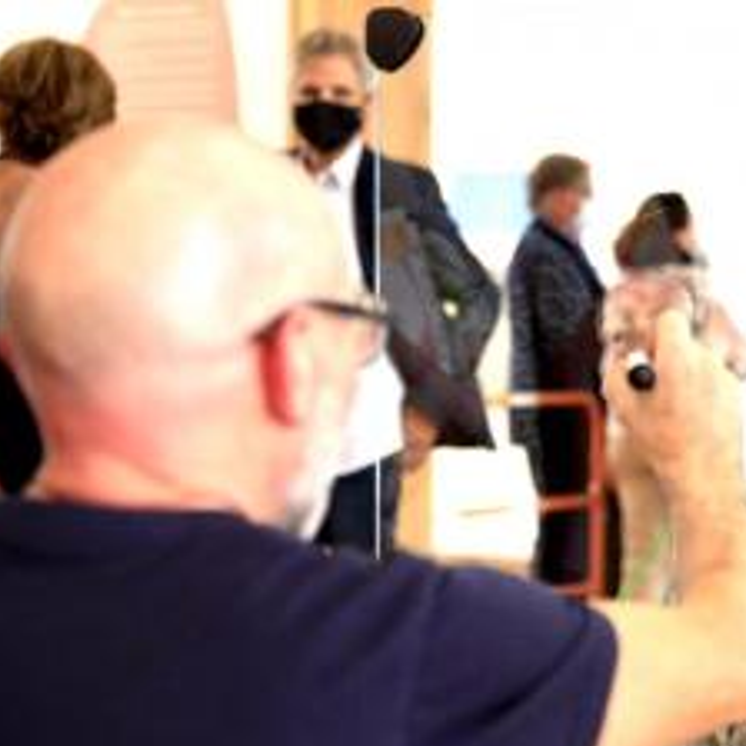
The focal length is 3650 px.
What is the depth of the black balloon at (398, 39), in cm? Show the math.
Endpoints: (390, 5), (390, 73)
Physical span ≈ 6.9 cm
Apparent span = 73 - 5 = 68 px
Distance = focal length × physical span / apparent span = 3650 × 6.9 / 68 = 370.4 cm
